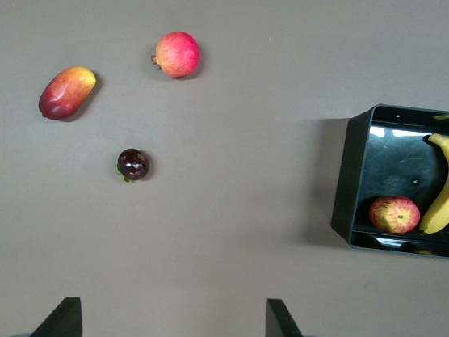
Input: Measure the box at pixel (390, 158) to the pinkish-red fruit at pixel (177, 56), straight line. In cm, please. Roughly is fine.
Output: 45
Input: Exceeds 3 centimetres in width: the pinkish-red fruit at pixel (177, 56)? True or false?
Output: true
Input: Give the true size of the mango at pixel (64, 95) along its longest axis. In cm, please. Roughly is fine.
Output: 11
